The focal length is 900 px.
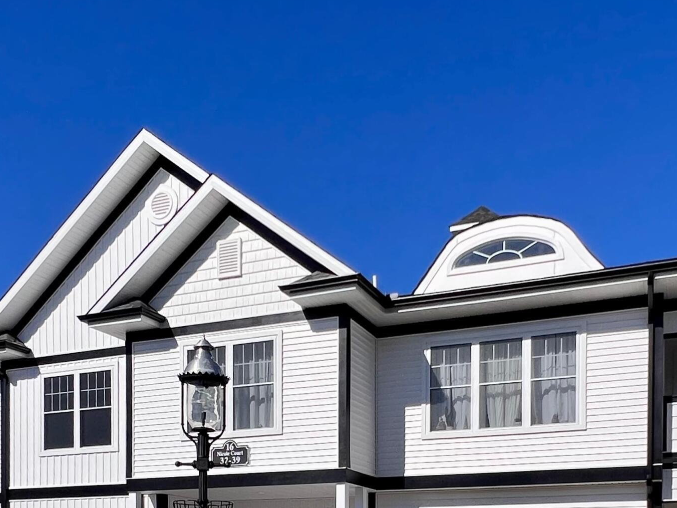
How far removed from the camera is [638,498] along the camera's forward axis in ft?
44.5

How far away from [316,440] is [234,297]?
2.96 metres

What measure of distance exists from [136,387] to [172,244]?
8.89ft

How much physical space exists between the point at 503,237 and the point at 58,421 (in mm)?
9520

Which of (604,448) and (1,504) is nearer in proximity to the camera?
(604,448)

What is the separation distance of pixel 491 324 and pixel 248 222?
451 centimetres

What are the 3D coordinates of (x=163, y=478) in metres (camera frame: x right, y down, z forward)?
(-3.02, 3.91, 15.73)

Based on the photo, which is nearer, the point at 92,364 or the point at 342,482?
the point at 342,482

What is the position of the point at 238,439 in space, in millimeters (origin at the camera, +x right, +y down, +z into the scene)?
(-1674, 3125, 15128)

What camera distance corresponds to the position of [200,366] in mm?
9131

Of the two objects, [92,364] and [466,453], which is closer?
[466,453]

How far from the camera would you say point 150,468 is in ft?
52.3

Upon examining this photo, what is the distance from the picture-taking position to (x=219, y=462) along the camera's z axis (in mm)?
15263

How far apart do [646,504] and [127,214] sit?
1130 cm

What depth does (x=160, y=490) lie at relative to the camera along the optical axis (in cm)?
1568

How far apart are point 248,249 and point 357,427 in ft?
11.7

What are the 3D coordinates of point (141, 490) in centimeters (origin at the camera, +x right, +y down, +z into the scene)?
(-344, 417, 1591)

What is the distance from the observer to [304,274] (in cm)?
1506

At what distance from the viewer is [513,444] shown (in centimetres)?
1449

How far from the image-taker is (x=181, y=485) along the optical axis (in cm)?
1544

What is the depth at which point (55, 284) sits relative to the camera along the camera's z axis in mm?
18787
